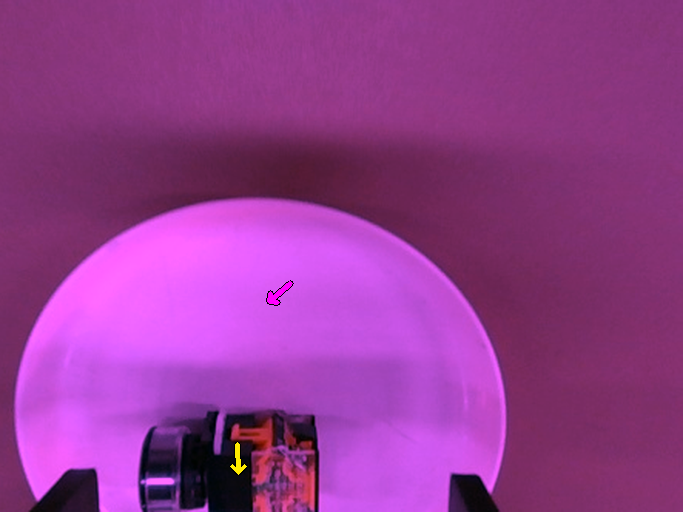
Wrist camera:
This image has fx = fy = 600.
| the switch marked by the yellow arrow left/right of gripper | left |
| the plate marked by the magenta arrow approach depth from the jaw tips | 0.070 meters |
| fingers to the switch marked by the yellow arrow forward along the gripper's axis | 0.050 meters |
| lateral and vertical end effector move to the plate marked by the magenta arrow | left 0.007 meters, up 0.040 meters |
